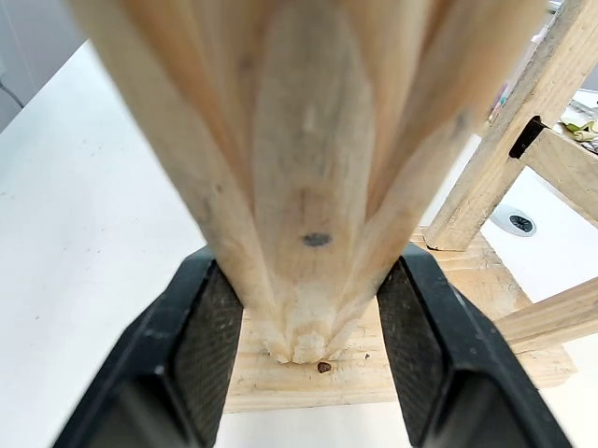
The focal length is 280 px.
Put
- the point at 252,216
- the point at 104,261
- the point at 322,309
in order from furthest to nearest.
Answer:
the point at 104,261, the point at 322,309, the point at 252,216

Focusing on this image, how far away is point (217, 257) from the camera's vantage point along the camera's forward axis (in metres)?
0.065

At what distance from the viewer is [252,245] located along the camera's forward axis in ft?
0.197

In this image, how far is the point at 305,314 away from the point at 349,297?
1.5 cm

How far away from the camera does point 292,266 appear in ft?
0.212

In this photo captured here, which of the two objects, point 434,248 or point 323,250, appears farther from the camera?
point 434,248

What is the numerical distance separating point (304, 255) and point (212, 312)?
0.082ft

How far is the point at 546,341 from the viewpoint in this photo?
0.148 meters

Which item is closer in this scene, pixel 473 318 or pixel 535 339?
pixel 473 318

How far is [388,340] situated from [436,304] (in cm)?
2.4

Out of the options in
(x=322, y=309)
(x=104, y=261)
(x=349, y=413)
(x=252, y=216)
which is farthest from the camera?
(x=104, y=261)

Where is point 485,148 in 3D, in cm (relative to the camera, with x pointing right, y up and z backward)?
(11.6, 5.4, -18.1)

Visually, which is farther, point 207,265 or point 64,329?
point 64,329

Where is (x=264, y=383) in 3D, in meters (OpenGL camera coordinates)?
(-0.020, -0.077, -0.146)

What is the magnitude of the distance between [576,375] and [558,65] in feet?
0.613

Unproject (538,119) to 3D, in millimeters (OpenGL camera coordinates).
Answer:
(134, 66, -161)

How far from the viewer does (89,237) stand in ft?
0.694

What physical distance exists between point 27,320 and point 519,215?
415mm

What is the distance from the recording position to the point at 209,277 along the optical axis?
6.5 centimetres

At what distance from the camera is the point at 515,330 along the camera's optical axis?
16.3 cm

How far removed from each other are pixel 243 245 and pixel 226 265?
0.40 inches

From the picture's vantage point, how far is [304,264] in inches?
2.52

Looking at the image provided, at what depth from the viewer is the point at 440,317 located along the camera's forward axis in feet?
0.188
